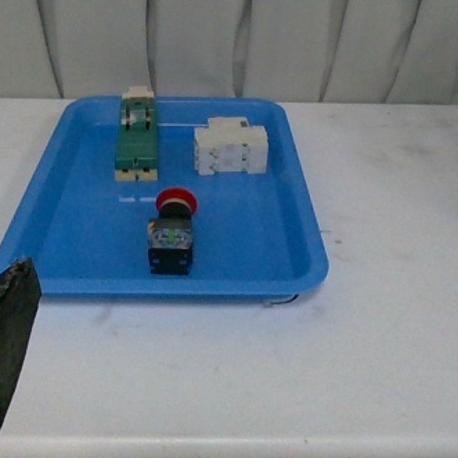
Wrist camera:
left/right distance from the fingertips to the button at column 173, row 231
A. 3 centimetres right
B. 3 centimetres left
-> B. 3 centimetres left
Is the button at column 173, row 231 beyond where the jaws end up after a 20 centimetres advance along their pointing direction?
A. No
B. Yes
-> B. Yes
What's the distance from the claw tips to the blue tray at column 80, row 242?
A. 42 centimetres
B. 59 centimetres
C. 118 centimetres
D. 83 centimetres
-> A. 42 centimetres
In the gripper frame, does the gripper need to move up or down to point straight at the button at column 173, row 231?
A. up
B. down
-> B. down
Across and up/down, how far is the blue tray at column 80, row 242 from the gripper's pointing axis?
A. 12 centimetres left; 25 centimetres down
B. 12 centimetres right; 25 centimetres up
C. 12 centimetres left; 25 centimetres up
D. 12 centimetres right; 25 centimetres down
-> A. 12 centimetres left; 25 centimetres down
